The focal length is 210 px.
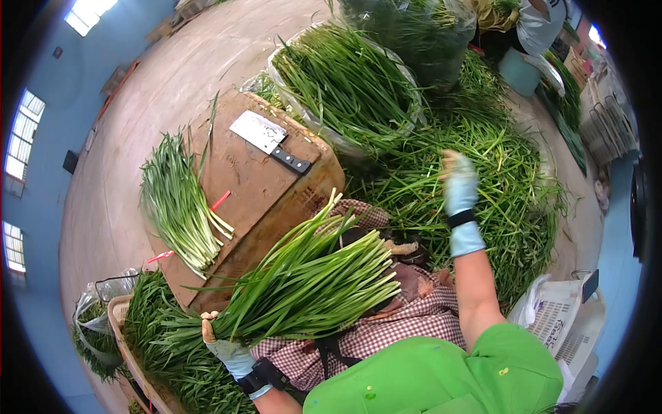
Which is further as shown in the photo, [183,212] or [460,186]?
[183,212]

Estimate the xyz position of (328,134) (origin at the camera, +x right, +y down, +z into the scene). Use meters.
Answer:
(0.009, -0.213, 0.575)

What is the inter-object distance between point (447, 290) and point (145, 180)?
3.089 feet

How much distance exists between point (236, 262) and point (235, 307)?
170 millimetres

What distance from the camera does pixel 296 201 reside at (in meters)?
0.467

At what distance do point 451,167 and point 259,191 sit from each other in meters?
0.394

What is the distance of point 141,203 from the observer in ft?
1.687

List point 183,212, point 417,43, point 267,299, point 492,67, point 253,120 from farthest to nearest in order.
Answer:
point 492,67
point 417,43
point 253,120
point 183,212
point 267,299

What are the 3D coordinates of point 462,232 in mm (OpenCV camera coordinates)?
(243, 41, 316)

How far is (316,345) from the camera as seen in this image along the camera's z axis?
40.1 centimetres

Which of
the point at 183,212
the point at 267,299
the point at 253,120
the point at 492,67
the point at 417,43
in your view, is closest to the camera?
the point at 267,299

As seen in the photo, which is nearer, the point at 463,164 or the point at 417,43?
the point at 463,164

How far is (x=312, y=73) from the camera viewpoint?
557 mm

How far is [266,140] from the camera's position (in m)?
0.454

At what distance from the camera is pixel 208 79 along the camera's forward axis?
3.814 ft

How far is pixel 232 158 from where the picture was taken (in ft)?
1.547

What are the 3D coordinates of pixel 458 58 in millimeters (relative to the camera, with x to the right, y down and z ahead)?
(564, -639, 584)

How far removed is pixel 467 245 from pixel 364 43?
0.665 m

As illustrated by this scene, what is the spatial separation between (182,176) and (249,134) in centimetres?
21.7

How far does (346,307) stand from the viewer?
1.213 ft

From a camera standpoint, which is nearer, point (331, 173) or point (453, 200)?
point (453, 200)

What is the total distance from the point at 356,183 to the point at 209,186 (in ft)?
1.371

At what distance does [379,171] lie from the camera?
0.651 metres
